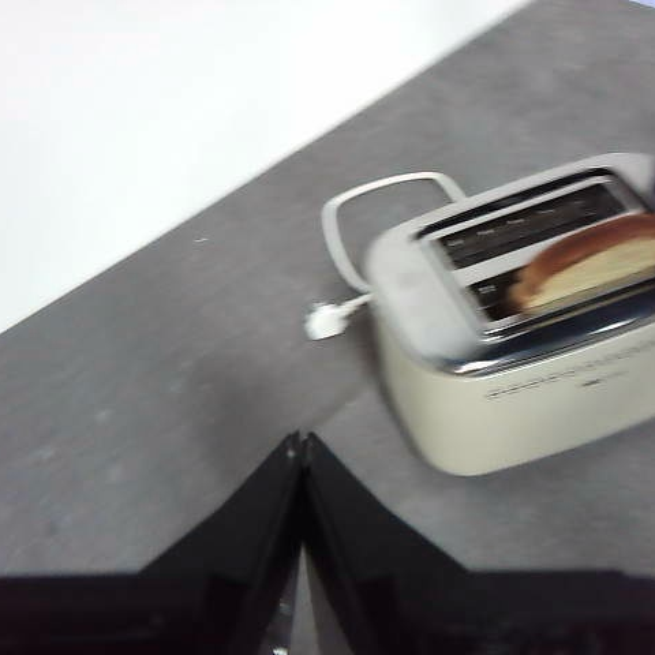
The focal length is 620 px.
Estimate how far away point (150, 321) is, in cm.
72.1
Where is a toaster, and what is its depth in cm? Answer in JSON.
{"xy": [550, 307], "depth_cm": 40.1}
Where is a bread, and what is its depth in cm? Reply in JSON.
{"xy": [628, 246], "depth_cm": 38.4}
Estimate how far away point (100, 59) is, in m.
0.637
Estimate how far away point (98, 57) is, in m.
0.636
